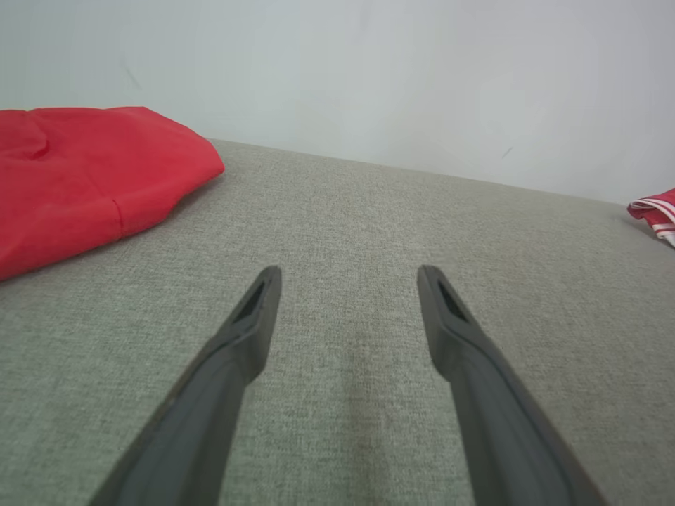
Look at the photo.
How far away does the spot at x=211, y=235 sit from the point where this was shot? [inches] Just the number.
8.0
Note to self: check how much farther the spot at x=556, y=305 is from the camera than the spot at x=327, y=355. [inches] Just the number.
1.8
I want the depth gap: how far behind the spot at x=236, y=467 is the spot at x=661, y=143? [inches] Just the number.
15.3
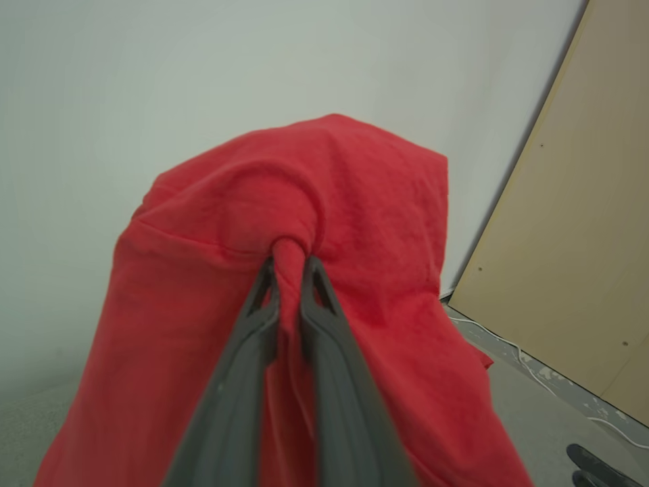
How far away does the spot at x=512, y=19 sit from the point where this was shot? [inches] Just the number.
32.3
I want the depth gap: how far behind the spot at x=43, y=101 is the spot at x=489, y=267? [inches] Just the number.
39.4
